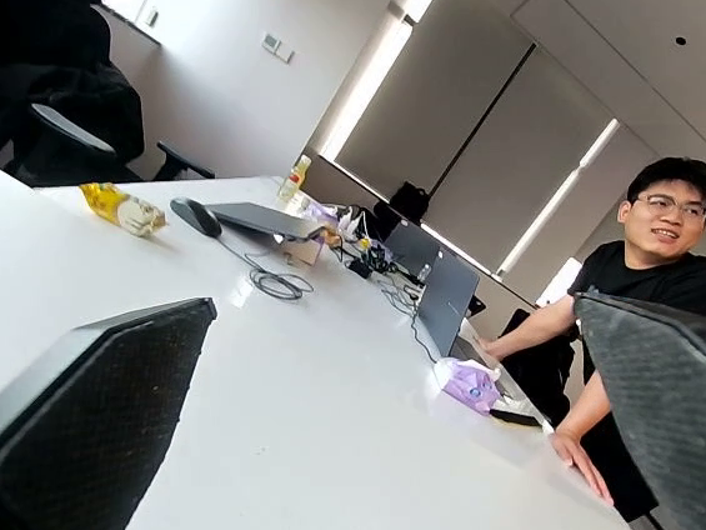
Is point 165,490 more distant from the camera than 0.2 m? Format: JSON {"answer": true}
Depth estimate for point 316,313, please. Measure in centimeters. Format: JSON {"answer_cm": 72}
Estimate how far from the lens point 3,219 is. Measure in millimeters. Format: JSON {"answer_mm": 426}
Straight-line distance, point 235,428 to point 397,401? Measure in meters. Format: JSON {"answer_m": 0.31}
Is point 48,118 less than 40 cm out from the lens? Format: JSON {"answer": false}
